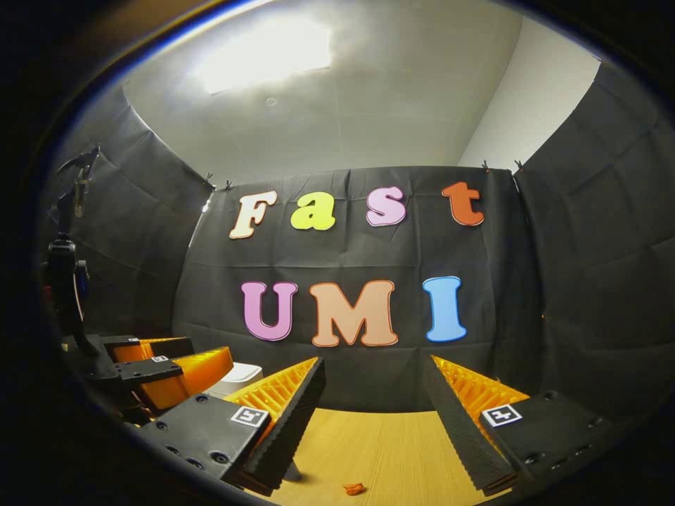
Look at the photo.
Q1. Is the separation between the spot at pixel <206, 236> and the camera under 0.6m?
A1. nope

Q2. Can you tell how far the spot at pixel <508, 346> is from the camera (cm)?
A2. Somewhere near 65.9cm.

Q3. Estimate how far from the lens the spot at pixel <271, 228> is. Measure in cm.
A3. 117.3cm or so.

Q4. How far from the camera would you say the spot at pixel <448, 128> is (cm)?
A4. Looks like 212.1cm.

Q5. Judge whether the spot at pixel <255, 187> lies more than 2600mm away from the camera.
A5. nope

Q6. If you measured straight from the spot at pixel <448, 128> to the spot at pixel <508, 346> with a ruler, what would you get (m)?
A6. About 2.618m apart.

